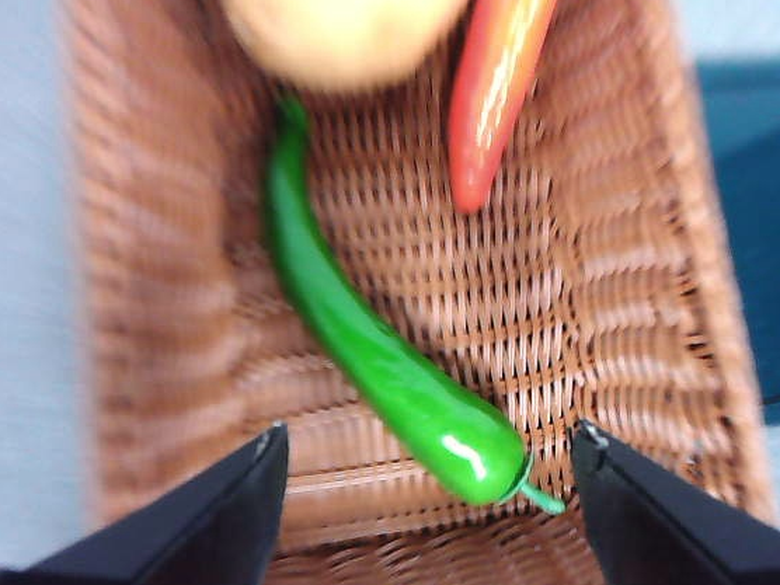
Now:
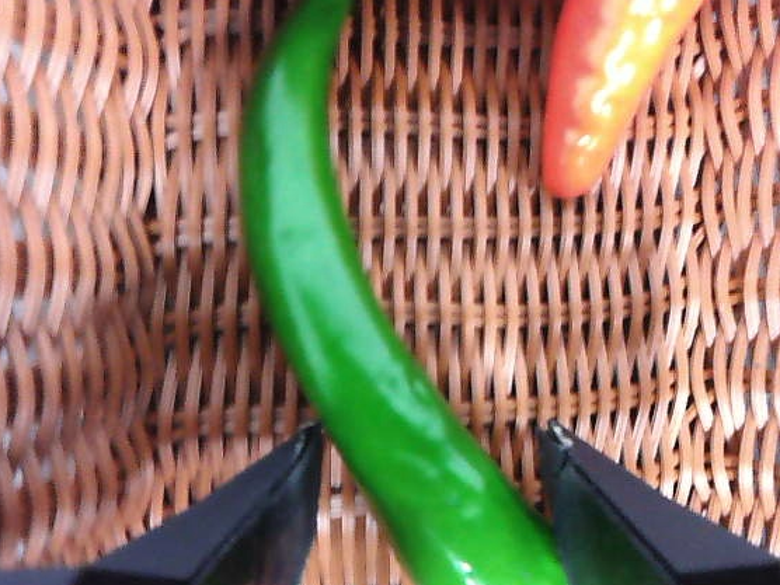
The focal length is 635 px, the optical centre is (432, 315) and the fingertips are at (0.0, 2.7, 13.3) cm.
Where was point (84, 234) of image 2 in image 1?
[191, 263]
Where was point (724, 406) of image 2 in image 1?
[583, 325]
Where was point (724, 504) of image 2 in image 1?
[592, 385]
